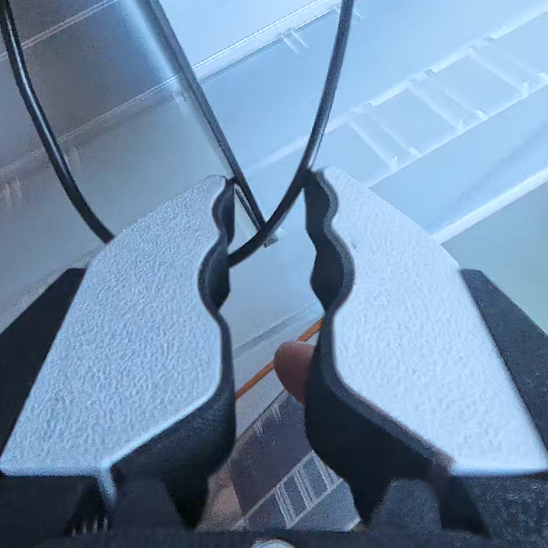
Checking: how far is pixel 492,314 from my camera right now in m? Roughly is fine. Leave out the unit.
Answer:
0.09
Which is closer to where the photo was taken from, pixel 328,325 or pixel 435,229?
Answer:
pixel 328,325
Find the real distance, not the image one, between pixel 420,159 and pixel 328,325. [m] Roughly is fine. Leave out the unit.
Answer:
0.08
